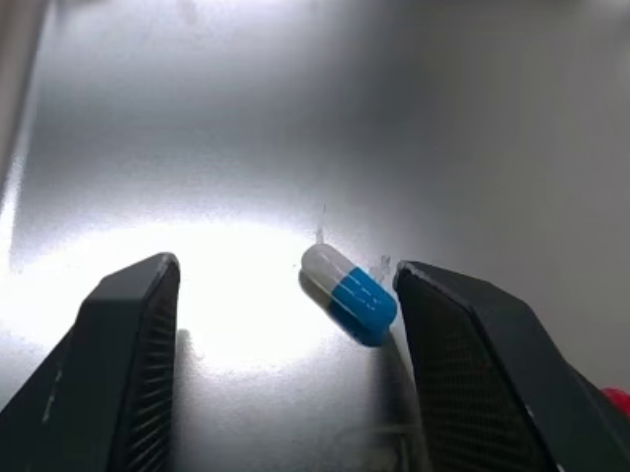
measured distance the blue-white capsule at <351, 295> to the surface at <621, 381> (cm): 4.9
far object the surface at <122, 365> vs the surface at <305, 334>: surface at <305, 334>
more remote of the surface at <426, 279> and the surface at <621, 381>: surface at <621, 381>
viewer distance to the blue-white capsule at <351, 295> (cm): 10.6
the surface at <165, 342> z-depth (cm): 8.9
camera distance difference the surface at <268, 153> vs the surface at <275, 450> (cm): 2.9
the surface at <268, 153> to the surface at <275, 450> dist (cm): 5.8
